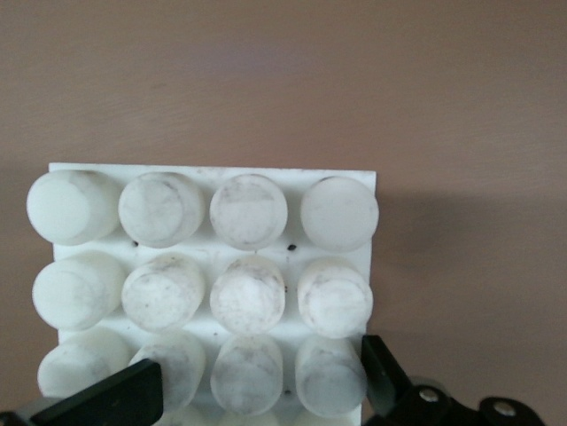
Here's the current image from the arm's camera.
The depth at the point at (x=432, y=393) is 10.2 cm.
In this image, the depth of the point at (x=294, y=17) is roughly 13.9 cm.
The distance of the point at (x=418, y=191) from the point at (x=19, y=267) is about 17.7 cm.
Between the point at (x=531, y=392) and the point at (x=519, y=140), the distance is 11.6 cm.
